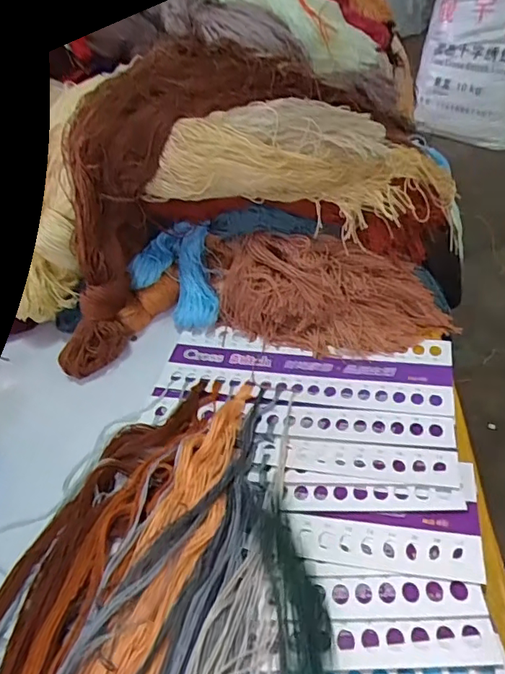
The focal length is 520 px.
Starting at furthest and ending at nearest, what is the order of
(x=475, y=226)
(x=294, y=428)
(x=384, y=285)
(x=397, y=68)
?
(x=475, y=226), (x=397, y=68), (x=384, y=285), (x=294, y=428)

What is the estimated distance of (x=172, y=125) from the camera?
42.0 cm

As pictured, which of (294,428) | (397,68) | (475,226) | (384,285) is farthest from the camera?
(475,226)

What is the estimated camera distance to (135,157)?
42.1cm

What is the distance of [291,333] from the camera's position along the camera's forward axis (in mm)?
458

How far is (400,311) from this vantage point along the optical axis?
0.45 m

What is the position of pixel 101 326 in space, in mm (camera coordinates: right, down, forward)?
(-134, -9, 456)

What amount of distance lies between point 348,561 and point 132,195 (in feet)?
1.06

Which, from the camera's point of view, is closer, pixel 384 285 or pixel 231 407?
pixel 231 407

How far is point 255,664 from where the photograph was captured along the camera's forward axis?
0.28 metres

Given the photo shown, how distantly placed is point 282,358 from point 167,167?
18.7 cm

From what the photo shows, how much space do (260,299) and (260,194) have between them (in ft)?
0.29

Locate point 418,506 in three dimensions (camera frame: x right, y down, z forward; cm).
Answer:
(10.8, 11.1, 33.6)

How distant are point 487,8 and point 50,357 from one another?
126.6 cm

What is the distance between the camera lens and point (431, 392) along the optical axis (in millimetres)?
398

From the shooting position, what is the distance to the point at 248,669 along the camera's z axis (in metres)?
0.28

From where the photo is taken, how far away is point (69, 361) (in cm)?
45.4

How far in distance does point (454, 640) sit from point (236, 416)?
0.660 feet

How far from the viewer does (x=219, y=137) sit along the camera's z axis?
1.348ft

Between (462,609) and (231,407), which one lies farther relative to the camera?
(231,407)

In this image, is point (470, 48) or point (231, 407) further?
point (470, 48)

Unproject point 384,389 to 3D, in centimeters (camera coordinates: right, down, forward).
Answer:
(10.4, 4.1, 40.6)

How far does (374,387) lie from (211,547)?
176 mm
